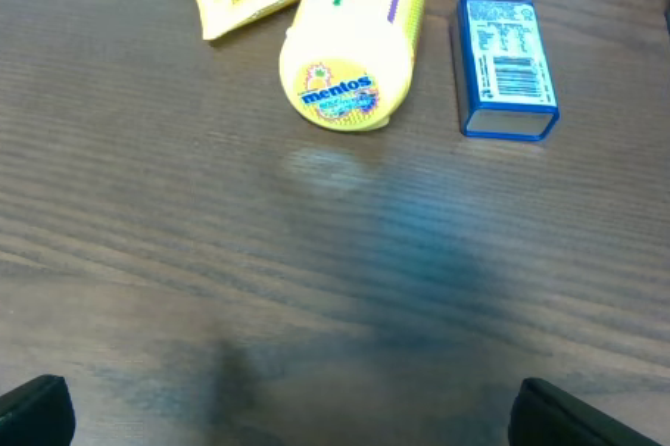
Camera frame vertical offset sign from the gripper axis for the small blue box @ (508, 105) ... up
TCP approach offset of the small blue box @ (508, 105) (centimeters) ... 14.3
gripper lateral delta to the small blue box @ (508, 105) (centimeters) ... right by 9.8
